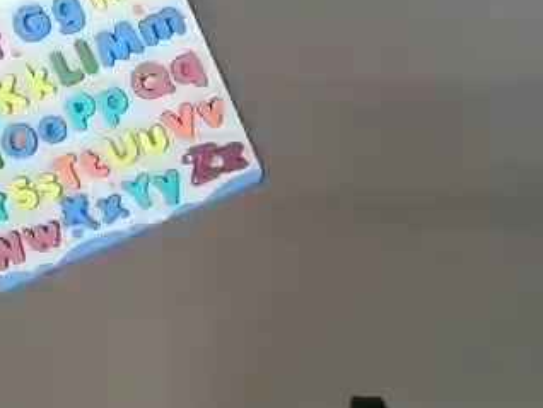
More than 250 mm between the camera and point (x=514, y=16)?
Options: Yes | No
Yes
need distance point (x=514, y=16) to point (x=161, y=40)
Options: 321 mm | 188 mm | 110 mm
321 mm
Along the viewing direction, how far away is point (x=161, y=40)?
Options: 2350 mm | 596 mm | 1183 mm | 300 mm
596 mm
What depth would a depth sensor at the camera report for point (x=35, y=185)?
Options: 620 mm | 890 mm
620 mm
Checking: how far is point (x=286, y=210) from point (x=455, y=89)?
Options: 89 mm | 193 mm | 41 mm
193 mm
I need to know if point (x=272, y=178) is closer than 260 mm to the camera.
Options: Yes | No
No
